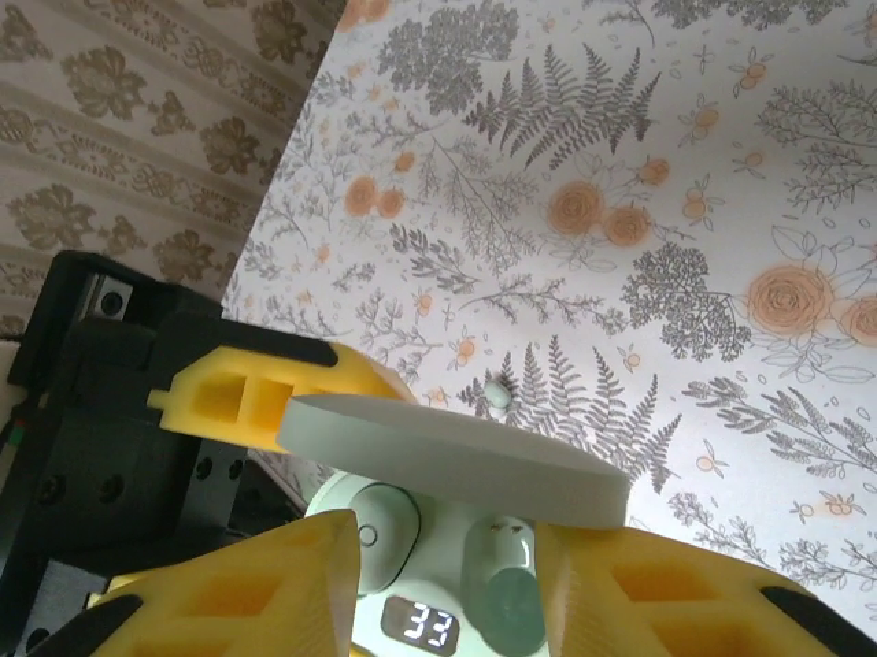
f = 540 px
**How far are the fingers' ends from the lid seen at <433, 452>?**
1 inch.

